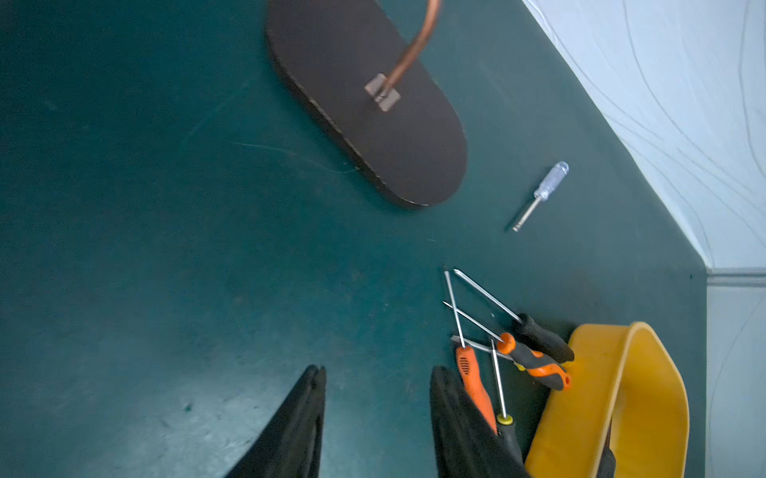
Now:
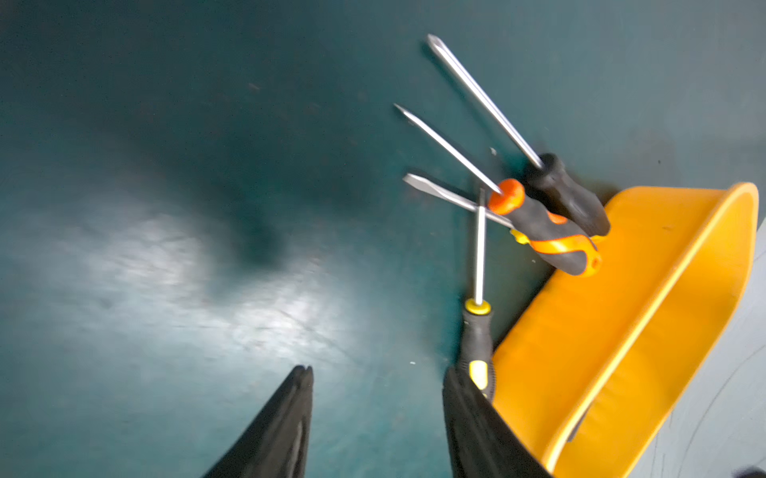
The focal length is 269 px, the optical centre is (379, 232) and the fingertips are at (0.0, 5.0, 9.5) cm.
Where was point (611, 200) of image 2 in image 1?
[571, 336]
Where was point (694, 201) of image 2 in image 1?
[614, 335]
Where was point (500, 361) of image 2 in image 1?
[530, 466]
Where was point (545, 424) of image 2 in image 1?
out of view
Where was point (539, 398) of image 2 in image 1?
out of view
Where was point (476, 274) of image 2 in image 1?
[500, 395]
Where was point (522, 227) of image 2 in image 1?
[518, 361]
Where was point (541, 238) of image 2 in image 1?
[532, 366]
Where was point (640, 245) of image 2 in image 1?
[593, 366]
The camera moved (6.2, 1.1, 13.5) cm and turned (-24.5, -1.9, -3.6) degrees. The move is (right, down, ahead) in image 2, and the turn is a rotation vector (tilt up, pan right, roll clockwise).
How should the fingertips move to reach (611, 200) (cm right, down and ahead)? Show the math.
Same point in image 1: (571, 336)
Lens distortion: small, but non-square pixels can throw off triangulation
Estimated depth ≈ 21.7 cm
Right of the camera = (x - centre x) * depth / focal length = (611 - 379) * 21.7 / 269 = 18.7 cm
Down from the camera = (y - centre y) * depth / focal length = (200 - 232) * 21.7 / 269 = -2.6 cm
Offset = (right, down, depth) - fingertips = (18.7, -2.6, 21.7) - (0.0, 5.0, 9.5) = (18.7, -7.6, 12.2) cm
Between the fingers? no
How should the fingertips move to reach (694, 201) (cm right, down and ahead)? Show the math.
Same point in image 1: (614, 335)
Lens distortion: small
Without the rotation = (614, 335) rotated by (24.5, 1.9, 3.6) degrees = (608, 230)
Parallax in x = 608 - 694 = -86 px
Pixels from centre = 608 - 379 = 229 px
Depth = (focal length * move right - pixels from centre * move ahead) / parallax = (269 * 6.2 - 229 * 13.5) / (-86) = (1667.8 - 3091.5) / (-86) = -1423.7 / (-86) = 16.6 cm
Right of the camera ≈ 19.6 cm
Down from the camera ≈ -1.8 cm
Offset = (right, down, depth) - fingertips = (19.6, -1.8, 16.6) - (0.0, 5.0, 9.5) = (19.6, -6.8, 7.1) cm
Between the fingers? no
